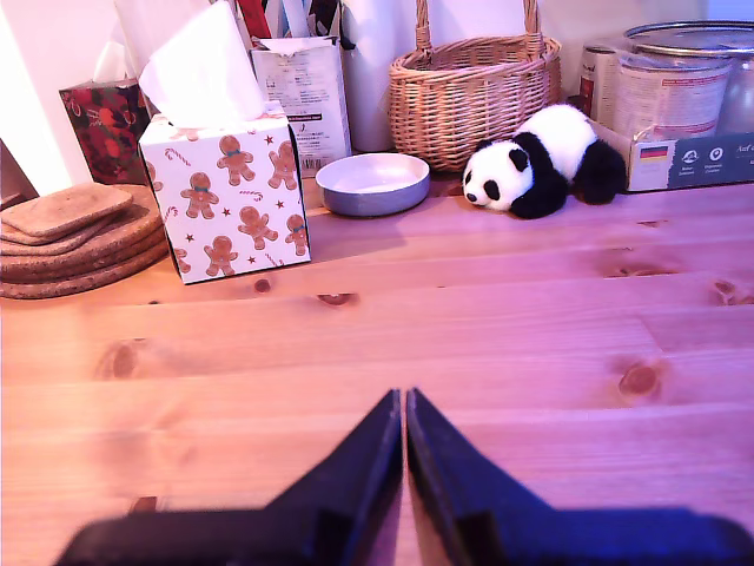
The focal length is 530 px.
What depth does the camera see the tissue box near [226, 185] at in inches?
16.8 inches
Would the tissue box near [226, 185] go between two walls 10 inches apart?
yes
